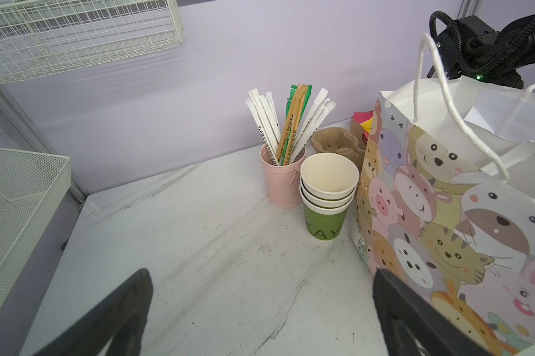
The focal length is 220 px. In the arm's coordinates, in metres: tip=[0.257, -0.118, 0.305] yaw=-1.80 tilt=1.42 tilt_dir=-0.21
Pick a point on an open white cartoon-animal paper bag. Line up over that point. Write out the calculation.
Open white cartoon-animal paper bag: at (449, 218)
Spot straight below the gripper: below the picture
Offset right in the picture ≈ 0.148 m
Offset up in the picture ≈ 0.073 m
Picture right, in the arm's axes = (cos(yaw), sin(yaw)) = (cos(-1.80), sin(-1.80)) = (-0.227, -0.974)
Picture up, in the arm's axes = (-sin(yaw), cos(yaw)) = (0.974, -0.227)
Move = offset right × picture right + offset up × picture up = 0.148 × (-0.227, -0.974) + 0.073 × (0.974, -0.227) = (0.038, -0.161) m
Target = tip + move = (0.257, -0.118) + (0.038, -0.161) = (0.295, -0.279) m
Length of the move = √(0.038² + (-0.161)²) = 0.165 m
Lined up to begin with (within 0.02 m)? 0.165 ≥ 0.02, so no
